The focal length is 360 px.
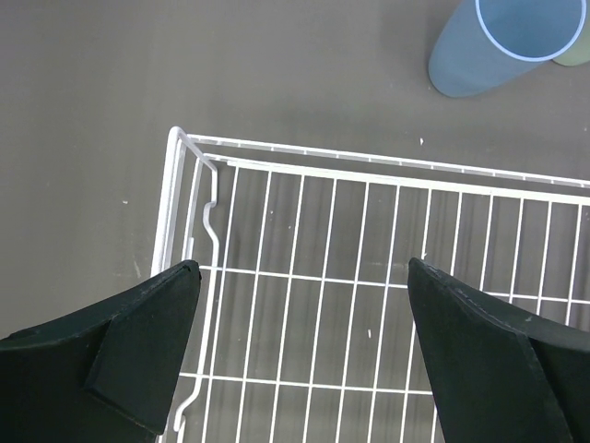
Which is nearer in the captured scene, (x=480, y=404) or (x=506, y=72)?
(x=480, y=404)

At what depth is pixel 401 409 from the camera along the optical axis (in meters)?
0.33

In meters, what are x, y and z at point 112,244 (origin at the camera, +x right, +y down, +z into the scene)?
(-0.165, 0.019, 0.317)

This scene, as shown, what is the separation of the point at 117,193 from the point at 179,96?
0.338ft

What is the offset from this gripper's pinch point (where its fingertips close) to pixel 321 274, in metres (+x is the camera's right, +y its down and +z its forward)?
(0.019, 0.029, 0.180)

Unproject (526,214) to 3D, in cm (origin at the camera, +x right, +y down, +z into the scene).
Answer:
(22.0, -0.7, 34.5)

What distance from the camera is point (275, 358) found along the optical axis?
1.065 ft

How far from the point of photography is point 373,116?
33.7 centimetres

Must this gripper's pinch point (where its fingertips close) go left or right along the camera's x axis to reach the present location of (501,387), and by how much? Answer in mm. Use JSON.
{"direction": "right", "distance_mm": 43}

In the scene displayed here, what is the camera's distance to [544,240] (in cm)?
34.5

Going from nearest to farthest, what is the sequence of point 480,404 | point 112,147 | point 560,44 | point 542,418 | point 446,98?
point 542,418
point 480,404
point 560,44
point 112,147
point 446,98

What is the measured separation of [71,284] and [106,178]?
0.10 m

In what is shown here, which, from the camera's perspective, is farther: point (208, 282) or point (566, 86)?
point (566, 86)

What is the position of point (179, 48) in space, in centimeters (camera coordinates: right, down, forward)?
(-11.0, -15.8, 32.5)

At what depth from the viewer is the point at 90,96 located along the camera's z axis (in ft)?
1.04

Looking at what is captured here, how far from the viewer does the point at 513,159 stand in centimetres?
34.5

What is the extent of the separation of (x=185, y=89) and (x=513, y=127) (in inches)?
12.34

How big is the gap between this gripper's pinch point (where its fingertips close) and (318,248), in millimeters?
181

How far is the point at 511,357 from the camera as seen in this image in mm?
73

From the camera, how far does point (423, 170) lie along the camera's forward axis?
339 mm

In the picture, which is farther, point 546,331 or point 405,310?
point 405,310

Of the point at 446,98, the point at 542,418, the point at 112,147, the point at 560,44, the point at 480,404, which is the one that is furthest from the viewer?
the point at 446,98

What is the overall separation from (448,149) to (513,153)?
0.214 feet

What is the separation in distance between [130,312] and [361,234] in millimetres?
260

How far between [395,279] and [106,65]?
0.33 metres

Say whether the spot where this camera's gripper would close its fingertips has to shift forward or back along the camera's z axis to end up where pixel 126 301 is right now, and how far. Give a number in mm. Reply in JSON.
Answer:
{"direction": "back", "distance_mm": 50}

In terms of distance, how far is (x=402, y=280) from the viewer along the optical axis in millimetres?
335
